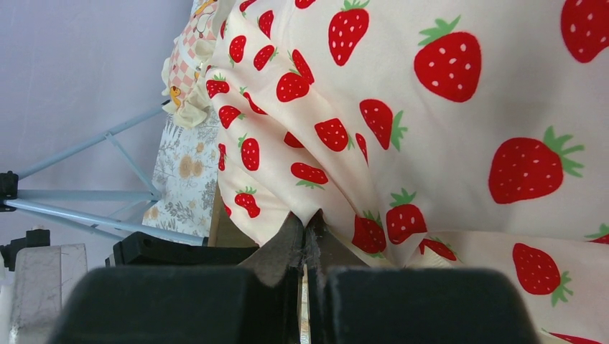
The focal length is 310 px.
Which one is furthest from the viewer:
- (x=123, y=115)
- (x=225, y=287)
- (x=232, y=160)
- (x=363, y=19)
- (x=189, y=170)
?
(x=123, y=115)

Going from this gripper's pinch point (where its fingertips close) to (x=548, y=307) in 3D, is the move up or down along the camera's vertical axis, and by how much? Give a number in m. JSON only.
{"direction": "down", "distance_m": 0.031}

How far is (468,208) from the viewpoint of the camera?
9.5 centimetres

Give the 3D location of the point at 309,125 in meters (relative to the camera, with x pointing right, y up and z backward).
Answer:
(0.001, 0.021, -0.131)

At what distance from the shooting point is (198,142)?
0.57 m

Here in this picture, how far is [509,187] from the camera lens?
88mm

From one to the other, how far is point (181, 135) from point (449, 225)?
600 millimetres

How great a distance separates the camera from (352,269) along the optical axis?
0.110 ft

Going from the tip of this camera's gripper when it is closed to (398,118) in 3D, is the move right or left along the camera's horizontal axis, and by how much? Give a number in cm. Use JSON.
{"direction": "right", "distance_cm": 2.9}

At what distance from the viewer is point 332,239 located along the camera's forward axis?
10.0 cm

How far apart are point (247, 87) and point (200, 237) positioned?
389mm

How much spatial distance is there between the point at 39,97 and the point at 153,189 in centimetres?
24.3

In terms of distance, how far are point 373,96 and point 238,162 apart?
0.252ft

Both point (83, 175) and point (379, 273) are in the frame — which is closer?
point (379, 273)

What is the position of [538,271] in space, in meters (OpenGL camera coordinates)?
(0.086, -0.036, -0.113)

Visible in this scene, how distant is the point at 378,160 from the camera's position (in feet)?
0.36

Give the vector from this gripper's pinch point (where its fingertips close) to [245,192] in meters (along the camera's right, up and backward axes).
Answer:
(-0.032, 0.009, -0.014)

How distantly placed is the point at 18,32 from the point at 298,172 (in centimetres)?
63.2

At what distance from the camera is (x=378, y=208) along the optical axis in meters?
0.12

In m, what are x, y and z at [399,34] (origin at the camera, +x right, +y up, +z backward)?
(0.027, 0.041, -0.090)

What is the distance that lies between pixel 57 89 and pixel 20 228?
0.26m

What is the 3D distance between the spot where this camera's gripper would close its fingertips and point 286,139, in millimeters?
37

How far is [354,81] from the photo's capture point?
0.345 feet

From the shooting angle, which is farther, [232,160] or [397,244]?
[232,160]

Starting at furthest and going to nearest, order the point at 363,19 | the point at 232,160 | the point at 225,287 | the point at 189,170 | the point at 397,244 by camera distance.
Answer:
the point at 189,170, the point at 232,160, the point at 397,244, the point at 363,19, the point at 225,287

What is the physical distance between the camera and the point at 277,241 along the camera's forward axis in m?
0.10

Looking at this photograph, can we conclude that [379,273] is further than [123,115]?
No
